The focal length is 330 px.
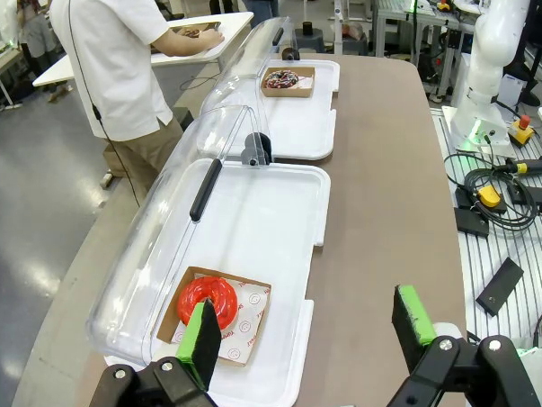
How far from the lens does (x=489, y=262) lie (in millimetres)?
635

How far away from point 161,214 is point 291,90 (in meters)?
0.561

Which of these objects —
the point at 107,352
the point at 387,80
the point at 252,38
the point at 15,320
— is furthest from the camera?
the point at 15,320

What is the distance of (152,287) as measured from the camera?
0.344 metres

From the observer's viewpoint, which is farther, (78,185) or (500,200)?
(78,185)

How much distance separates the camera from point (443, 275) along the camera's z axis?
488 millimetres

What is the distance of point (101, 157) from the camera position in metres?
2.239

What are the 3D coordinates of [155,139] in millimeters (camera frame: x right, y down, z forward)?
(-373, -207, 992)

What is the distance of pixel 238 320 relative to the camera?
46.7 centimetres

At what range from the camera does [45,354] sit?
1.268 meters

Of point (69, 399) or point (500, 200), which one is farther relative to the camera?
point (69, 399)

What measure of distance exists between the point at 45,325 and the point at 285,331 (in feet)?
5.308

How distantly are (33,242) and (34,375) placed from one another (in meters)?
0.916

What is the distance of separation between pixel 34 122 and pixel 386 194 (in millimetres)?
3670

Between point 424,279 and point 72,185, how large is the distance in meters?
2.331

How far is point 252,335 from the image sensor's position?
451 millimetres

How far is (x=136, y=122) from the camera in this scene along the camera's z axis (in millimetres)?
924

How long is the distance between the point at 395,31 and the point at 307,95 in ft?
8.565

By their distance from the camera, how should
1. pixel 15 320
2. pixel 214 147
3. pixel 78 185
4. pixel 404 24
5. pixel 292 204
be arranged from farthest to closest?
1. pixel 404 24
2. pixel 78 185
3. pixel 15 320
4. pixel 292 204
5. pixel 214 147

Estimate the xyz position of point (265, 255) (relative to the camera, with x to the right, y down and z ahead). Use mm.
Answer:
(-9, 86, 540)

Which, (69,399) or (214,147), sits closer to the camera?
(214,147)

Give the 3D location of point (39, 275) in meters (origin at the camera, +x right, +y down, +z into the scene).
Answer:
(-1.402, 0.433, 1.587)

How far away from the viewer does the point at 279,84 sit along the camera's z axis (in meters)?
0.837
